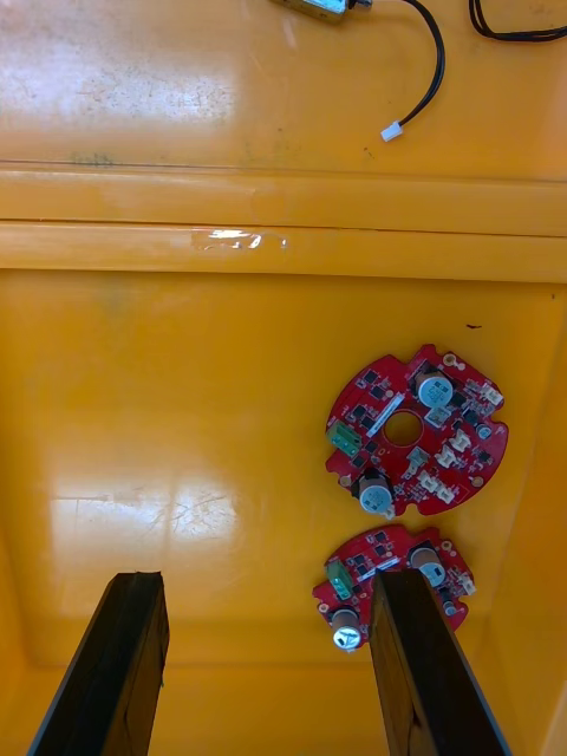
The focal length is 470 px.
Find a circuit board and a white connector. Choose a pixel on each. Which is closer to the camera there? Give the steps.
Circuit board: pixel (457, 444), depth ≈ 23.9 cm
White connector: pixel (395, 130), depth ≈ 19.5 cm
Compare the depths: 19.5 < 23.9
Closer: white connector
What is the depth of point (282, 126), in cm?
19.8
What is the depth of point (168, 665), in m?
0.308
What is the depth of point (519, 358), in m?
0.238
